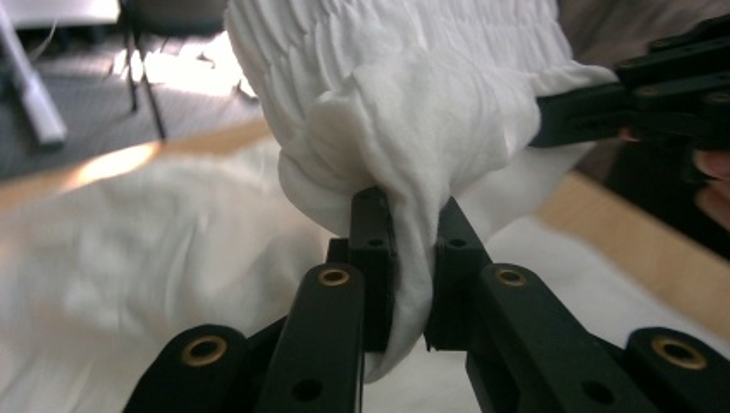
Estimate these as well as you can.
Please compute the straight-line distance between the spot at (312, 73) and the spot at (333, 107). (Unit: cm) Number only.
2.2
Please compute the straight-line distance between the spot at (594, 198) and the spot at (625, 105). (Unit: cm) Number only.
32.0
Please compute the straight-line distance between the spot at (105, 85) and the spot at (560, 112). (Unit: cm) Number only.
185.5
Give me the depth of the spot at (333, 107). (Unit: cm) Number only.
9.2
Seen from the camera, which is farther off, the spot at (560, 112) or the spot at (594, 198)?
spot at (594, 198)
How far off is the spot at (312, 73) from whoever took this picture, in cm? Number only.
10.8
